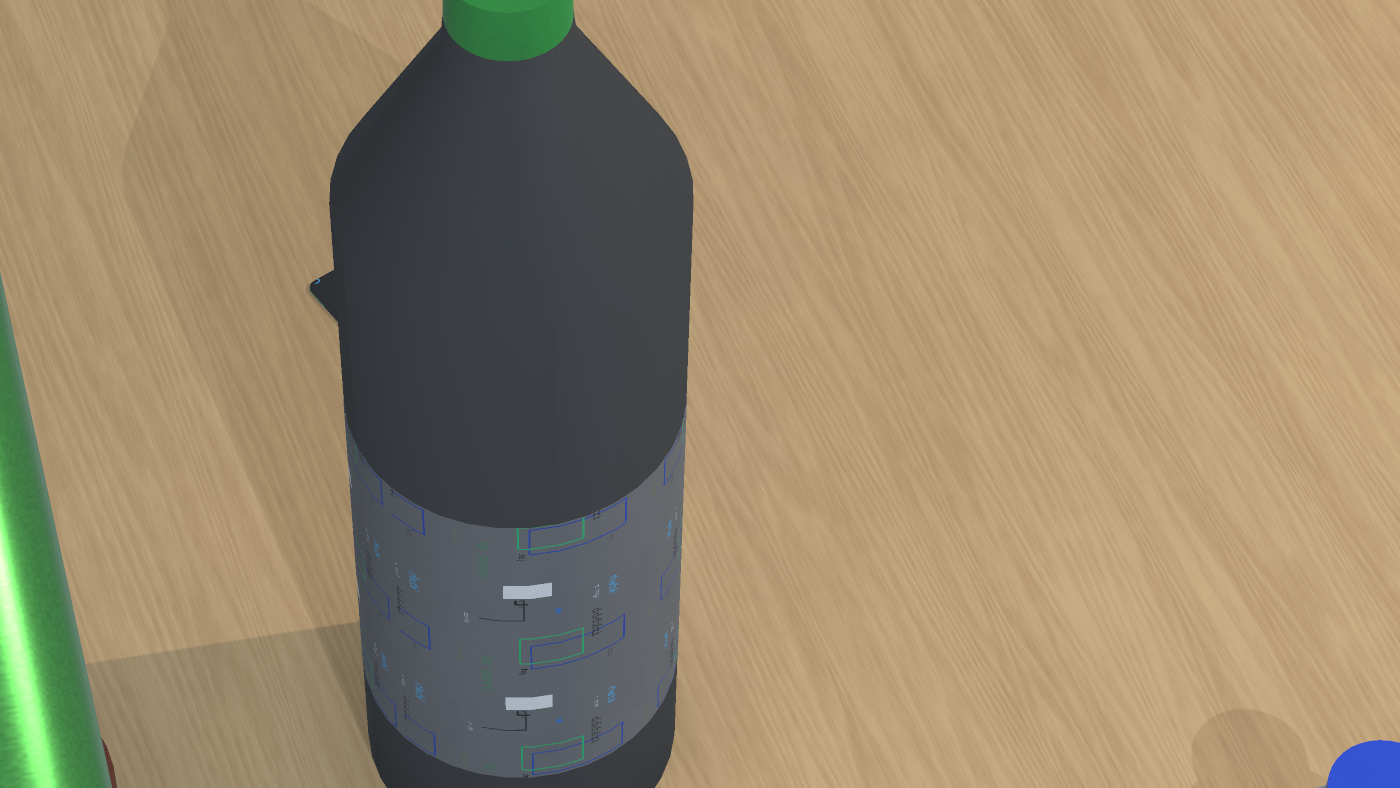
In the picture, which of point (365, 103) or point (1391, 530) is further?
point (365, 103)

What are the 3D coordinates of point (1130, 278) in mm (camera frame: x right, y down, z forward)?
(135, -36, 1259)

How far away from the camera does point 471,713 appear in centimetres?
107.1

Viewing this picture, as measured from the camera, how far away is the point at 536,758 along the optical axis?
3.562ft

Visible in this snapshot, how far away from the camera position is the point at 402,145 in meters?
0.936

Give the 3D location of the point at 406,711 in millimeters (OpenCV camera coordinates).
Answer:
(-80, 86, 1088)

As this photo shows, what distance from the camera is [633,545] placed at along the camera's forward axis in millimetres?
1029

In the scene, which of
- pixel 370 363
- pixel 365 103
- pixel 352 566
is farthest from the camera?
pixel 365 103

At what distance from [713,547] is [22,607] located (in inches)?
25.49

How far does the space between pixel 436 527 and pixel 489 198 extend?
115 mm

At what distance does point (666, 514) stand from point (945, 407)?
0.680ft

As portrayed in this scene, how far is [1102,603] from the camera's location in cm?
118.2

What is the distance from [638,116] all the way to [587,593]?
14.3 centimetres

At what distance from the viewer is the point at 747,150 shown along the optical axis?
4.228ft

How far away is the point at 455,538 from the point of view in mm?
1009

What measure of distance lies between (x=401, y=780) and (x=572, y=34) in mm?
283

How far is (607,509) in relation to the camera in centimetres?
100.8

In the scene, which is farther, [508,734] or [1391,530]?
[1391,530]

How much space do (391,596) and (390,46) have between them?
0.312 m

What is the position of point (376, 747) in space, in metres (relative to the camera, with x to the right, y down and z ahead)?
(-0.091, 0.100, 1.130)

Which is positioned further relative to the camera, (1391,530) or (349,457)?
(1391,530)

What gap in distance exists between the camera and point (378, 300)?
95.1 centimetres

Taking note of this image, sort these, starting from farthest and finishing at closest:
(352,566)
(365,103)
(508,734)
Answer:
(365,103)
(352,566)
(508,734)
